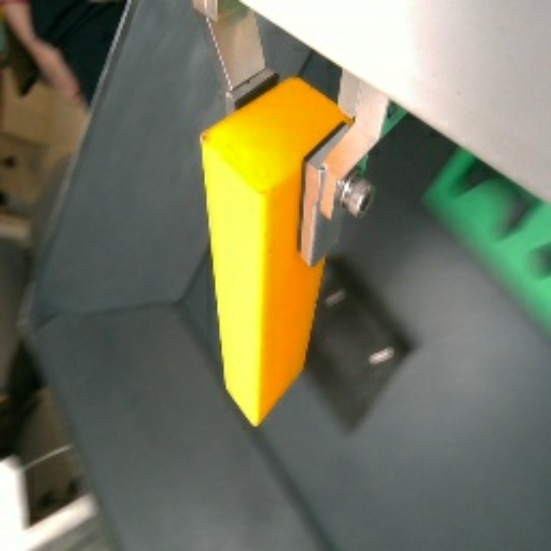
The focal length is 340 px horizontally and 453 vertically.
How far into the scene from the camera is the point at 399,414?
394 millimetres

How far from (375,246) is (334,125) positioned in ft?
1.010

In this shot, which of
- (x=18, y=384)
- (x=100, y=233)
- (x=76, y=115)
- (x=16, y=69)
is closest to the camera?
(x=100, y=233)

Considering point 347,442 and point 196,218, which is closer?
point 347,442

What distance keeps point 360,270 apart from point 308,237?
1.017 feet

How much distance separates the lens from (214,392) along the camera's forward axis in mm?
511

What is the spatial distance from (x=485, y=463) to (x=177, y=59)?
50.9 cm

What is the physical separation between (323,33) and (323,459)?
0.430 metres

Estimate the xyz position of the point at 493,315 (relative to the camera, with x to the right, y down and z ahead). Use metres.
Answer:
(0.235, 0.031, 0.347)

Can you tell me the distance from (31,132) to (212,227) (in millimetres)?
2431

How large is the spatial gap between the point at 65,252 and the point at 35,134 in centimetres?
196.4

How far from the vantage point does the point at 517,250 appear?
0.976 ft

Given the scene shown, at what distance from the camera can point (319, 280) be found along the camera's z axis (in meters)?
0.175

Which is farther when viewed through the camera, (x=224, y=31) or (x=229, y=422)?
(x=229, y=422)

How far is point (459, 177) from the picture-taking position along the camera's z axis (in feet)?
1.066

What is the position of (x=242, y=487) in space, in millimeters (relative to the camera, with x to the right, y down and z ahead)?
(-37, 217, 456)

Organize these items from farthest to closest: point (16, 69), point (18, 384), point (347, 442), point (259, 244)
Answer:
point (18, 384) → point (16, 69) → point (347, 442) → point (259, 244)

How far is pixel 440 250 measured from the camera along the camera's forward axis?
14.70 inches

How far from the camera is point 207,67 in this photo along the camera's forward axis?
441mm

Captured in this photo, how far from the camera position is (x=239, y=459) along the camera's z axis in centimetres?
47.1

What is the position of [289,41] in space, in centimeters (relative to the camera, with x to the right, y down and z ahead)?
(2.6, -23.0, 43.7)

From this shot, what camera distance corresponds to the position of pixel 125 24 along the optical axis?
16.51 inches

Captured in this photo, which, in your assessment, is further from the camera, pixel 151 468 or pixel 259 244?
pixel 151 468
